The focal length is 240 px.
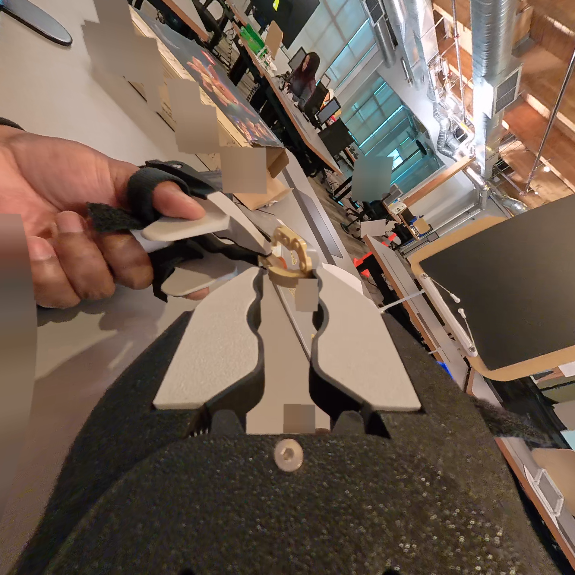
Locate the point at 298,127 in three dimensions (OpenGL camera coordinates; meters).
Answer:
(0.111, 1.559, -2.370)

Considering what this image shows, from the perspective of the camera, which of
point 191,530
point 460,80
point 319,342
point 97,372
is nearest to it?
point 191,530

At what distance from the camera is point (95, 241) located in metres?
0.148

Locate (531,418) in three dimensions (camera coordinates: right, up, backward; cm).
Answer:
(179.8, -97.0, -178.0)

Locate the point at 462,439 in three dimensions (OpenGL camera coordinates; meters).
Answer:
(0.041, -0.035, -0.056)

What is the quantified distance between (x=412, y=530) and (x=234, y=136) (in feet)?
1.609

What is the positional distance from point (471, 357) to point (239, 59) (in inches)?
172.92

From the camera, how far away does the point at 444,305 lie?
1.881ft

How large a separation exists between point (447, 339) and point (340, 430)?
2391 millimetres

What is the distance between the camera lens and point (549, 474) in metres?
1.350

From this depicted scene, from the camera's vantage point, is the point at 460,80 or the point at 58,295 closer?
the point at 58,295

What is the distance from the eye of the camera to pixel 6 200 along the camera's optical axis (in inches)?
5.43

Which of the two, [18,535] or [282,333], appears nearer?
[18,535]

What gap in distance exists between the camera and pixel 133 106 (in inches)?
15.22

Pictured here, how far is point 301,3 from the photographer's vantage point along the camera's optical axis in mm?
4168

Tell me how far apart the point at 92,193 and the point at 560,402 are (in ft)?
19.819

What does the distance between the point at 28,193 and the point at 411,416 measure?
0.726ft

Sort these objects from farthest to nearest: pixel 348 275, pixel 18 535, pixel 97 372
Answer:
pixel 348 275 → pixel 97 372 → pixel 18 535

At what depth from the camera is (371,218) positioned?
495.3 centimetres

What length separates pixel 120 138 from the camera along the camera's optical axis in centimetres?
32.7

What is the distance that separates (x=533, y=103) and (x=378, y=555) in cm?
620.0

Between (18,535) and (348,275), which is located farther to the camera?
(348,275)

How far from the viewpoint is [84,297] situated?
0.155 metres
